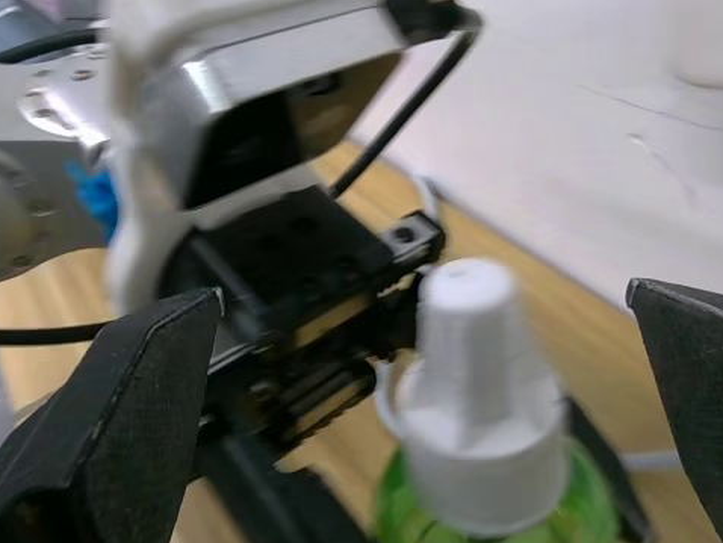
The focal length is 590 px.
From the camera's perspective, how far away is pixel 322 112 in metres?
0.113

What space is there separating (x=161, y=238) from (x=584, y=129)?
236 mm

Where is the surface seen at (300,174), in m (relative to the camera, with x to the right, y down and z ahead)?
(-0.016, -0.025, 0.154)

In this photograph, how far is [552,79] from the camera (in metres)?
0.298

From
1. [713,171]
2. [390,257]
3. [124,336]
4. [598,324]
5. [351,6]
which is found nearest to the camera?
[124,336]

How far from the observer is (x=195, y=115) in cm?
9.4

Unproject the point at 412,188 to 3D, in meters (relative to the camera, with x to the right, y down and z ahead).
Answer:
(0.038, -0.063, 0.448)

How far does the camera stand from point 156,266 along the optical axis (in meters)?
0.150

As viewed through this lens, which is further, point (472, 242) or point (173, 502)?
point (472, 242)

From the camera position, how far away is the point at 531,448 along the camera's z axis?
103 mm

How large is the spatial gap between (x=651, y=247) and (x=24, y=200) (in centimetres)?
29.2

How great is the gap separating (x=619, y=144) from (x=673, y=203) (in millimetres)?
39

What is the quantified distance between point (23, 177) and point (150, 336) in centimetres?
12.6

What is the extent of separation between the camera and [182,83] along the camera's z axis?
3.70 inches

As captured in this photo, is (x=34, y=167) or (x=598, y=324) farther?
(x=598, y=324)

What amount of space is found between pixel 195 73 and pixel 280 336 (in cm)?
6.2

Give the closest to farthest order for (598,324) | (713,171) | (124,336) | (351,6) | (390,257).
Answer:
(124,336) → (351,6) → (390,257) → (713,171) → (598,324)

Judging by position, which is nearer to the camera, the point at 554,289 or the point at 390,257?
the point at 390,257

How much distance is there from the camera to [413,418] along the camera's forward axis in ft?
0.369

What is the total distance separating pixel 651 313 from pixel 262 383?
8.4cm

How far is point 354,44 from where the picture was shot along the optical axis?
0.330ft

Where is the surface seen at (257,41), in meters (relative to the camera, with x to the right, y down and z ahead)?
(-0.017, -0.037, 0.095)

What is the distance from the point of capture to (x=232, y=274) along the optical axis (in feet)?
0.456
